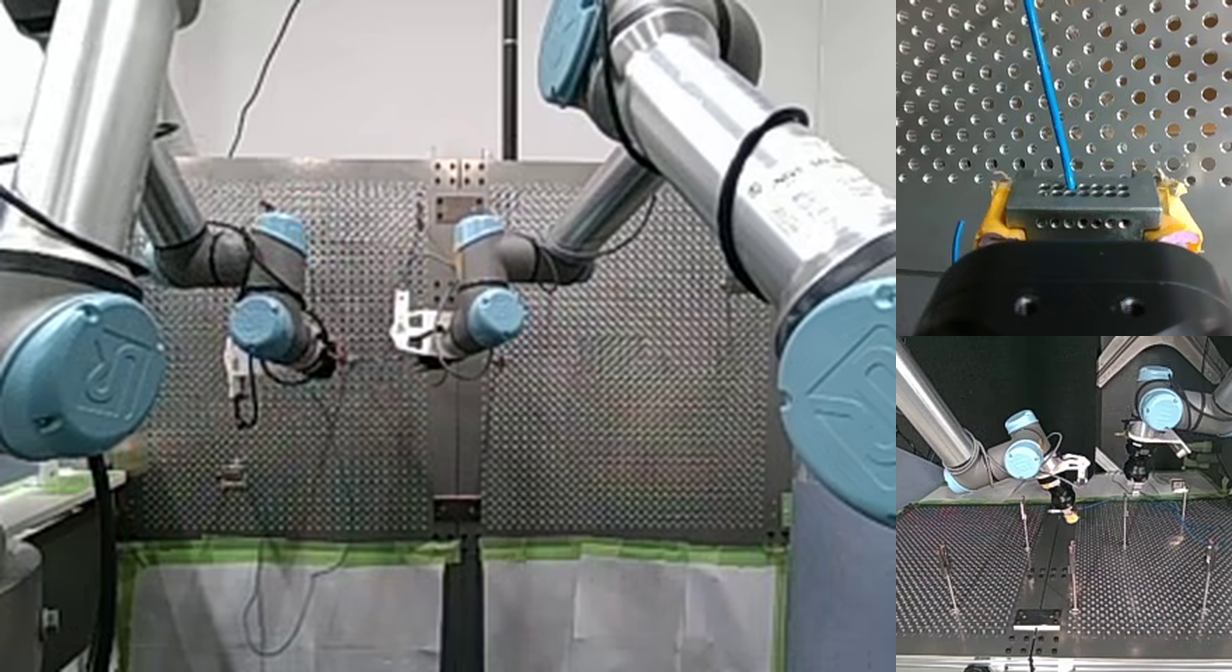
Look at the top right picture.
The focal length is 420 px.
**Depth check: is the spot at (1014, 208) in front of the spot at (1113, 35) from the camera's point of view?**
Yes.

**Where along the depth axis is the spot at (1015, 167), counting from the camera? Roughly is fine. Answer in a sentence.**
Seen from the camera, the spot at (1015, 167) lies at a depth of 287 mm.

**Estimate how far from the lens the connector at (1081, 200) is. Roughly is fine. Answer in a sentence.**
From the viewpoint of this photo, the connector at (1081, 200) is 117 mm away.

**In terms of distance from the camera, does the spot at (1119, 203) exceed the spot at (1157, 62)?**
No.

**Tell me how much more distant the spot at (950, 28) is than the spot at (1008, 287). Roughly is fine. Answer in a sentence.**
The front-to-back separation from the spot at (1008, 287) back to the spot at (950, 28) is 211 mm.

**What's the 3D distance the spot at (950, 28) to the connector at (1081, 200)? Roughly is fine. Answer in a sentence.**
The spot at (950, 28) and the connector at (1081, 200) are 215 mm apart.

